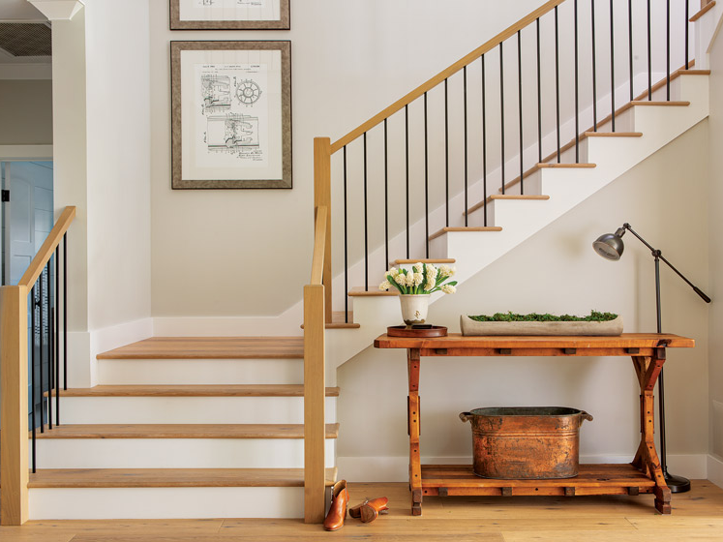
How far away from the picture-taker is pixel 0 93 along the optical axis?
4.75 meters

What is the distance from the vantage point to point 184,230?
4.54 meters

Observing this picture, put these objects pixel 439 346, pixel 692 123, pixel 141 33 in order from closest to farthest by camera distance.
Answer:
pixel 439 346
pixel 692 123
pixel 141 33

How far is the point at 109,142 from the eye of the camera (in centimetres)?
370

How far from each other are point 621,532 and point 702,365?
50.5 inches

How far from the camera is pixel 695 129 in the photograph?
359 centimetres

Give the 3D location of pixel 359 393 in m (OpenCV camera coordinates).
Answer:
(-0.01, 0.68, 3.64)

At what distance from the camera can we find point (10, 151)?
4720mm

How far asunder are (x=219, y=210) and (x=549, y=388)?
8.10 ft

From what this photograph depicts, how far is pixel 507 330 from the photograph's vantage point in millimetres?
3146

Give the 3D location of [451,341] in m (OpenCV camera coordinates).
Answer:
(0.41, 0.32, 2.98)

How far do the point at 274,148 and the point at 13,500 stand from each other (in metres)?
2.65

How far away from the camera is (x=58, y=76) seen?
11.0ft

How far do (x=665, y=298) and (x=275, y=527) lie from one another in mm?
2403

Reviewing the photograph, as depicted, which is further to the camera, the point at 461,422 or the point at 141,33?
the point at 141,33

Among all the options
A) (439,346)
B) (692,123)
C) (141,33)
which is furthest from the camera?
(141,33)

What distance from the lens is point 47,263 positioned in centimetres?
310

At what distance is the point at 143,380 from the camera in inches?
136

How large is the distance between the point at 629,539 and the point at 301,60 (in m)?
3.50

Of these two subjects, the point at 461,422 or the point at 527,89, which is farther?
the point at 527,89

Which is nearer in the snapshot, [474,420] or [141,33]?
[474,420]

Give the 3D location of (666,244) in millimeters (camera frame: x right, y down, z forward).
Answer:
(1686, -147, 3609)

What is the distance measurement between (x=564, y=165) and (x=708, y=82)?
0.95m
